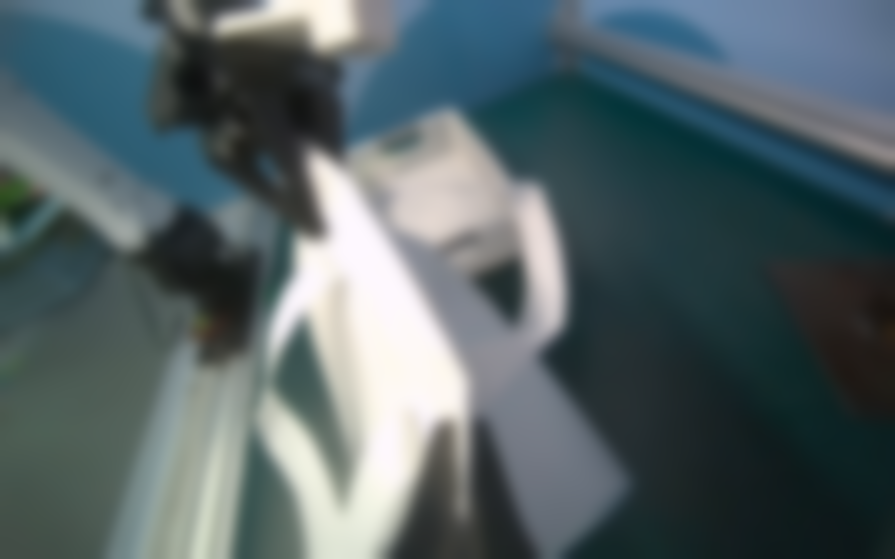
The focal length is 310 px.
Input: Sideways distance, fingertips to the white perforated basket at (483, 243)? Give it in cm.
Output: 3.5 cm right
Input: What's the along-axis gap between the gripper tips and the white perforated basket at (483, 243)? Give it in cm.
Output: 27.2 cm
